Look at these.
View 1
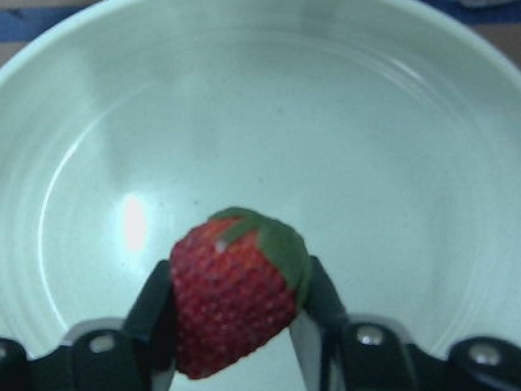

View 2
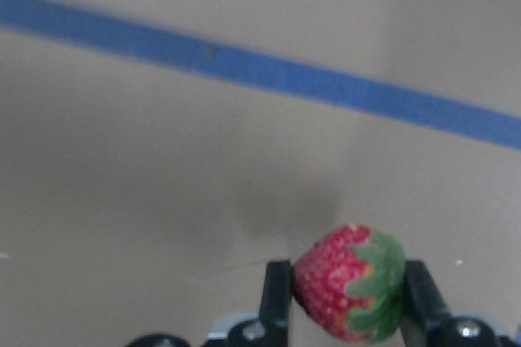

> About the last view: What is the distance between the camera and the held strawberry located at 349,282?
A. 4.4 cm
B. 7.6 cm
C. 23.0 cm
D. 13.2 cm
D.
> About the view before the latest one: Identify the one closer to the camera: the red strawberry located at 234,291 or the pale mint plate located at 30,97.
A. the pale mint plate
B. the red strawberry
B.
